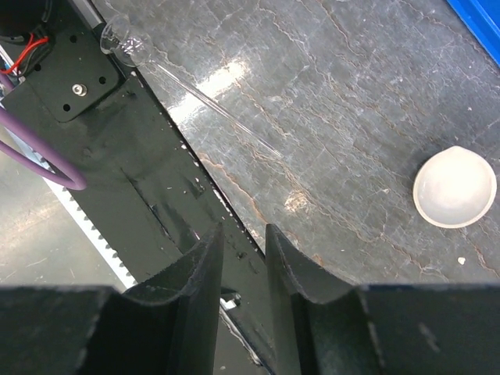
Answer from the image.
camera to the glossy blue plastic divided tray distance pls -> 229 mm.
Can you estimate how wide the white round dish actually is? -> 65 mm.
